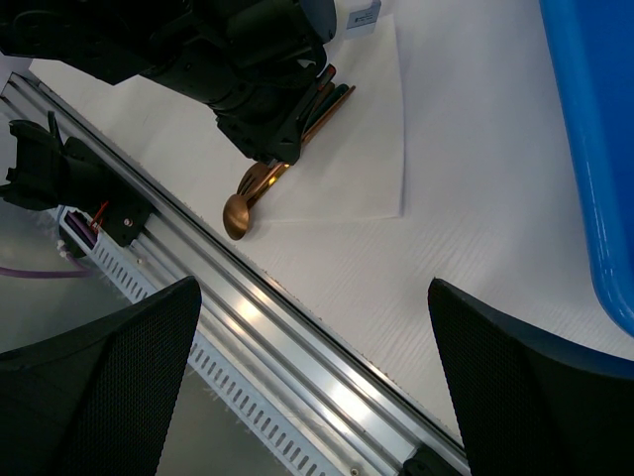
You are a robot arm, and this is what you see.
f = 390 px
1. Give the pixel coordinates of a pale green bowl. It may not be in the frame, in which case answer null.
null
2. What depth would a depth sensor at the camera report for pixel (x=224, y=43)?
around 21.2 centimetres
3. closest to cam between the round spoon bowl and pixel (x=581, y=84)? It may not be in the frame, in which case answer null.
pixel (x=581, y=84)
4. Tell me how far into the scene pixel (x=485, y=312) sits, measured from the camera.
around 10.7 centimetres
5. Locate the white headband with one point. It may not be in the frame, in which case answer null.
null
